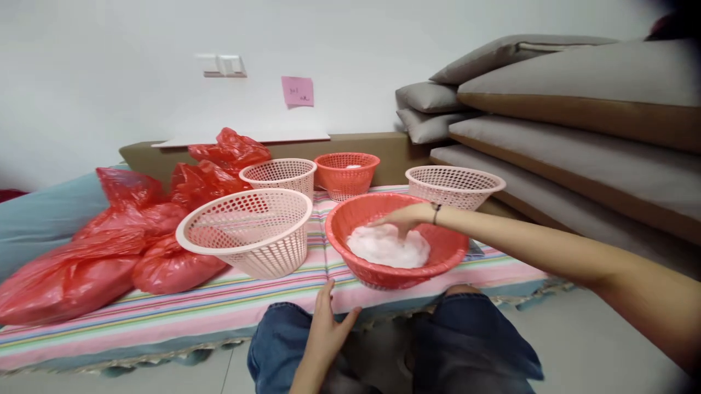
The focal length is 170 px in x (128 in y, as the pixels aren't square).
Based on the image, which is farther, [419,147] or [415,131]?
[419,147]

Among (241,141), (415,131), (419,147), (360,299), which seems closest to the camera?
(360,299)

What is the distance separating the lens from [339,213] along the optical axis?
449 millimetres

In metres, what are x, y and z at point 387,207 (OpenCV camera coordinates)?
(0.132, 0.040, 0.528)

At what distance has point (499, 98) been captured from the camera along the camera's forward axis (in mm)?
526

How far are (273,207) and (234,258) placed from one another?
0.222m

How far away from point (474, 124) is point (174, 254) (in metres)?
1.074

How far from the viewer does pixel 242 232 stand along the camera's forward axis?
0.585m

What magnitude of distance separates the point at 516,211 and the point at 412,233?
0.439m

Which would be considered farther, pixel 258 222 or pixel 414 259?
pixel 258 222

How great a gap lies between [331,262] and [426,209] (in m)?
0.458

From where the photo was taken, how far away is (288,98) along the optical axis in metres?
0.852

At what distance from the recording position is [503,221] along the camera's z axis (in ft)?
0.797

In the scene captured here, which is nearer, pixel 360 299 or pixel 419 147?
pixel 360 299

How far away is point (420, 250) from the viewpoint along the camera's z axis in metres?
0.449

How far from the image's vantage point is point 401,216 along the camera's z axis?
0.325m

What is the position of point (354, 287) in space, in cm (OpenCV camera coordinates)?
(3.2, 33.5, 49.5)

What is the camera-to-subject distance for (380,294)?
481 millimetres

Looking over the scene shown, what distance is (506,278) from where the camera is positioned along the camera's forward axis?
0.526 meters

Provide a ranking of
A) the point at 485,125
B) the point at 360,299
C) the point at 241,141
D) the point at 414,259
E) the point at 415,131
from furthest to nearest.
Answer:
the point at 415,131, the point at 241,141, the point at 485,125, the point at 360,299, the point at 414,259

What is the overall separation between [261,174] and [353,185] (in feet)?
1.336

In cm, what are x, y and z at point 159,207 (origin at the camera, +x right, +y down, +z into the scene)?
(-71.2, 5.0, 68.0)

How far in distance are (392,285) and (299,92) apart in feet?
3.585
